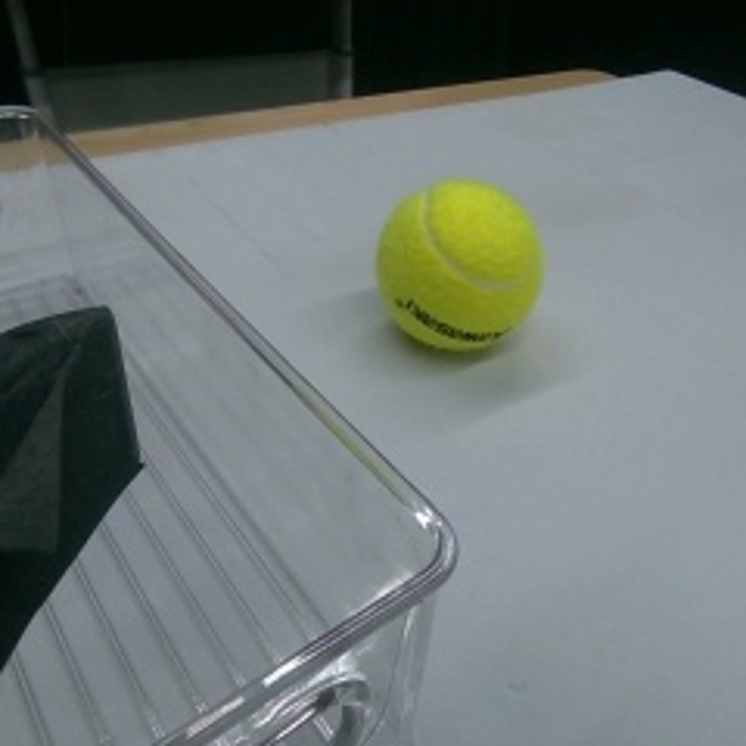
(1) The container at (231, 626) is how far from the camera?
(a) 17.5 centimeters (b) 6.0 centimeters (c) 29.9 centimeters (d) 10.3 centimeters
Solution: (a)
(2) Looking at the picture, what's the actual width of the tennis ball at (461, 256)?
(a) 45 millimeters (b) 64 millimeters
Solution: (b)
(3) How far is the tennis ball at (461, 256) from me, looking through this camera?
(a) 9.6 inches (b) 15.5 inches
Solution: (a)
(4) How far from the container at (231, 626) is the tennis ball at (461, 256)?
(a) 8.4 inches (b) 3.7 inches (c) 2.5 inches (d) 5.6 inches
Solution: (d)
